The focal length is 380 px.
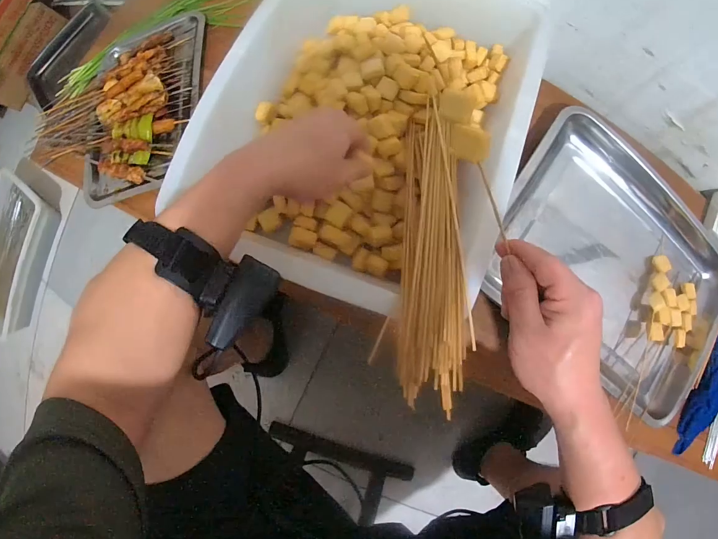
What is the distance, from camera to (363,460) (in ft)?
2.327

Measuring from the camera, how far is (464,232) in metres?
0.339

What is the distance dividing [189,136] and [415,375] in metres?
0.317

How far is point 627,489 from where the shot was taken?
194 millimetres

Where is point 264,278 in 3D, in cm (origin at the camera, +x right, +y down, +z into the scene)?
(-7.0, 0.6, 27.4)

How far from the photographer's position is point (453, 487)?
71.3 cm

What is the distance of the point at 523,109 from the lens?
0.337m

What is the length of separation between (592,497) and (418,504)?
0.615 m

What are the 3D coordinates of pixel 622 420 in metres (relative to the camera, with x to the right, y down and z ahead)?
(0.334, 0.187, 0.368)

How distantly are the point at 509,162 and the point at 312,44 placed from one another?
29.7cm

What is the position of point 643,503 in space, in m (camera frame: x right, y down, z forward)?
(0.217, 0.177, 0.188)

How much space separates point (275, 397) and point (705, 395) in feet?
2.704

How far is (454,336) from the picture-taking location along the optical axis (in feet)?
1.013

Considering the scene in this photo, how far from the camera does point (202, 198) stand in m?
0.251

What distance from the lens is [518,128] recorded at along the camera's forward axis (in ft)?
1.113

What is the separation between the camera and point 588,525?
0.199 metres
